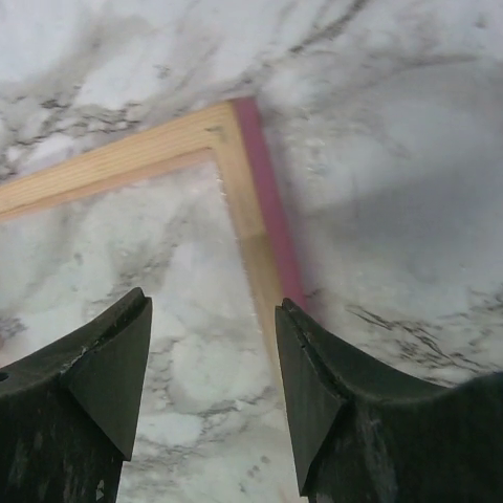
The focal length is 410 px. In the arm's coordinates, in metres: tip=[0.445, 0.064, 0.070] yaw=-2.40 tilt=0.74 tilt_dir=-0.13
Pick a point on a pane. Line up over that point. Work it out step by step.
Pane: pixel (39, 272)
Where the gripper would land: (264, 270)
Error right in the image ≈ -0.177 m
Error up in the image ≈ -0.037 m
Image right, in the arm's axes = (cos(yaw), sin(yaw)) = (cos(-2.40), sin(-2.40)) = (-0.737, -0.675)
Image up, in the arm's axes = (-sin(yaw), cos(yaw)) = (0.675, -0.737)
Move = error right * image right + error up * image up = -0.177 * (-0.737, -0.675) + (-0.037) * (0.675, -0.737) = (0.105, 0.147) m
New position = tip + move = (0.445, 0.064) + (0.105, 0.147) = (0.550, 0.211) m
Distance to move = sqrt(0.105^2 + 0.147^2) = 0.181 m
Lined up already (within 0.02 m)? 0.181 >= 0.02, so no
